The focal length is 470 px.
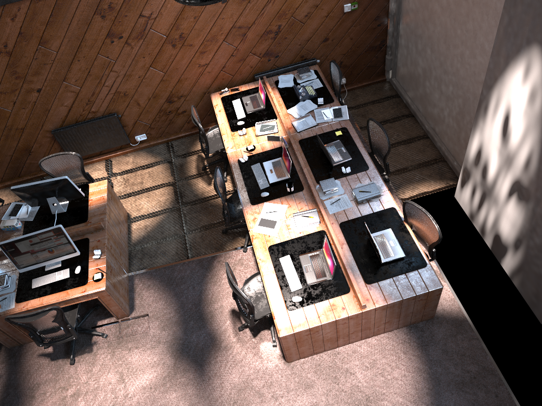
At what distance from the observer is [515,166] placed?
463 centimetres

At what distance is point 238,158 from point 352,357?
287cm

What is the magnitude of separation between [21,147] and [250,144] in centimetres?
366

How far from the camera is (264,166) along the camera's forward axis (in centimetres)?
605

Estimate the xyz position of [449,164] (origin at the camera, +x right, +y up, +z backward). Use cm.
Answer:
(253, 55, -664)

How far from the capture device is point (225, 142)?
21.4 feet

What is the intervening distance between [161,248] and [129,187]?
1362 millimetres

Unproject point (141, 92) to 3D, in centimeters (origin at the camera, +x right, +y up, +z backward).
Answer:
(-195, 167, -705)

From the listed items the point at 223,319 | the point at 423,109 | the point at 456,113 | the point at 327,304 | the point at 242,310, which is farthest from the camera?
the point at 423,109

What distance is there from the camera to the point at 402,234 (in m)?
5.18

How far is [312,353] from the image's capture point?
17.0 feet

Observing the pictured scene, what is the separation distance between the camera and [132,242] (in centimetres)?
660

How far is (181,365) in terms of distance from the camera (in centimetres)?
537

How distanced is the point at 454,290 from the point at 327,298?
1.70 meters

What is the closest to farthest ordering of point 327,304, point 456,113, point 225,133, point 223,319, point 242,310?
point 327,304, point 242,310, point 223,319, point 456,113, point 225,133

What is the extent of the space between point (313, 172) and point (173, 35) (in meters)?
2.76

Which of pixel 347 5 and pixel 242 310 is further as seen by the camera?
pixel 347 5

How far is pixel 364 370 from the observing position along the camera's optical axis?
5.05 meters

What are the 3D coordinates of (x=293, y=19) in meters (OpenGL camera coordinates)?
(0.33, 2.65, -6.79)

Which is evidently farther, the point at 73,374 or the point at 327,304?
the point at 73,374

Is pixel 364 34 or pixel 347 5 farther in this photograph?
pixel 364 34

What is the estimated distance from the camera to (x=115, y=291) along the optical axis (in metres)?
5.57

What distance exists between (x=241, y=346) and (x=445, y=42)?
4.50m
